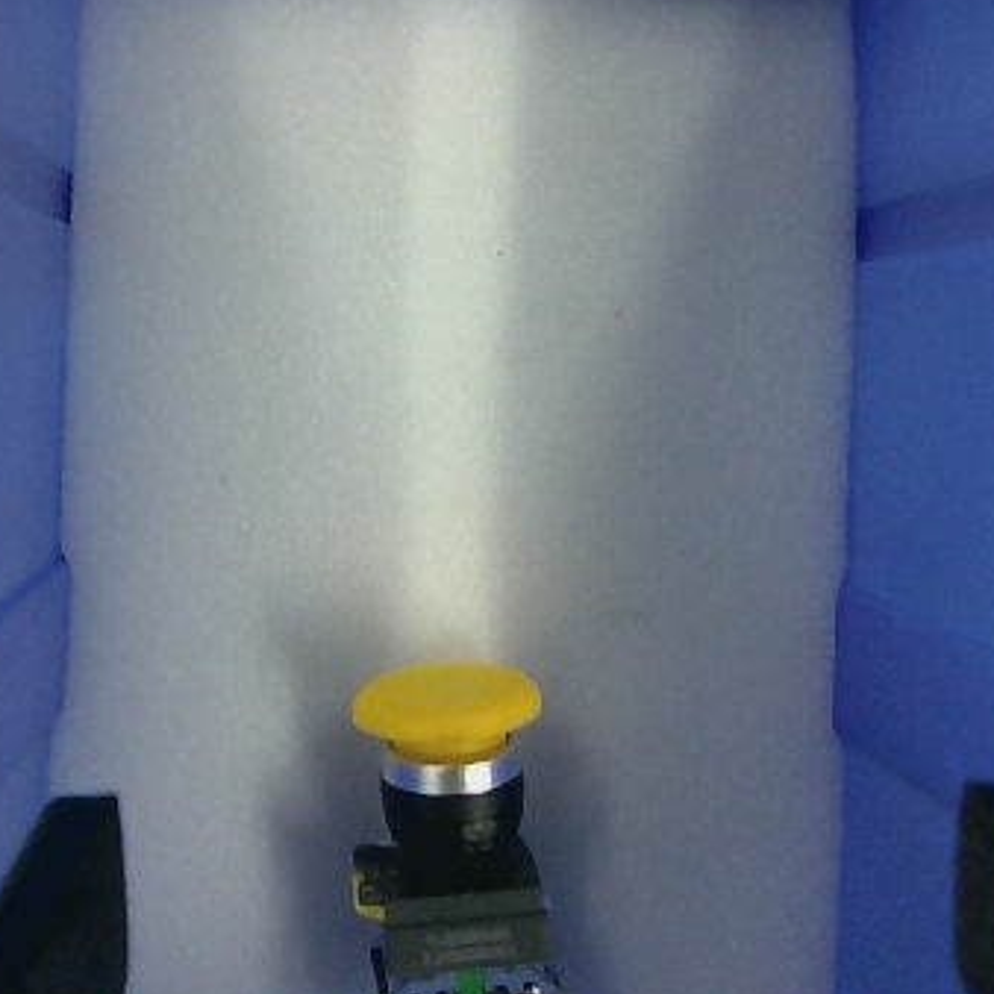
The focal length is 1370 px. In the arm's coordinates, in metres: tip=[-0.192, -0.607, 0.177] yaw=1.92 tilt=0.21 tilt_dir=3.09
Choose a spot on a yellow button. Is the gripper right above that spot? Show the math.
Yellow button: pixel (442, 713)
Going straight down, the gripper lands at: (437, 647)
Offset right in the image ~ -0.001 m
Offset up in the image ~ -0.009 m
Image right, in the arm's axes = (cos(yaw), sin(yaw)) = (cos(1.92), sin(1.92)) = (-0.342, 0.940)
Image up, in the arm's axes = (-sin(yaw), cos(yaw)) = (-0.940, -0.342)
Move = offset right * image right + offset up * image up = -0.001 * (-0.342, 0.940) + (-0.009) * (-0.940, -0.342) = (0.009, 0.002) m
Target = tip + move = (-0.192, -0.607) + (0.009, 0.002) = (-0.183, -0.605) m
Distance to move = sqrt(0.009**2 + 0.002**2) = 0.009 m
Lined up (within 0.02 m)? 0.009 < 0.02, so yes
